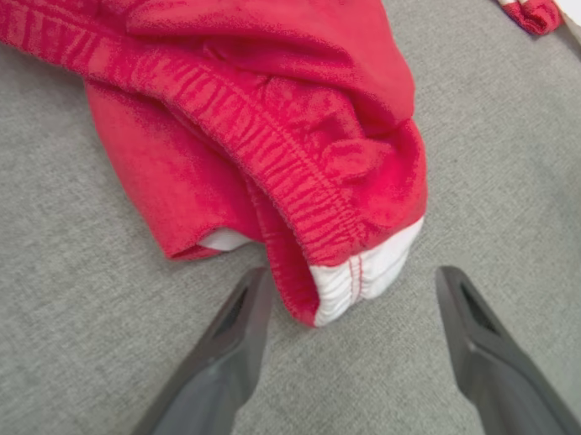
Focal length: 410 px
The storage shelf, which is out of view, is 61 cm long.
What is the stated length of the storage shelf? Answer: 61 cm
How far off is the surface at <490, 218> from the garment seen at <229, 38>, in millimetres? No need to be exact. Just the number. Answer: 148
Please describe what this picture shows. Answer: A crumpled piece of red fabric with a gathered band and white sections lies on a grey surface, with two dark gripper fingers in the foreground and another bit of red and white fabric in the top right corner.
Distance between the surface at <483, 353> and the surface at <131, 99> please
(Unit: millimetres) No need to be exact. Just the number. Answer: 122
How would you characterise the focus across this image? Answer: The fabric is reasonably sharp, whereas the gripper fingers in the foreground are blurred.
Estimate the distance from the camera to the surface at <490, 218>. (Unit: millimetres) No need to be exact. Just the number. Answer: 197
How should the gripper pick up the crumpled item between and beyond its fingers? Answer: It should pinch a raised fold of the fabric gently and lift slowly to avoid snagging or stretching it.
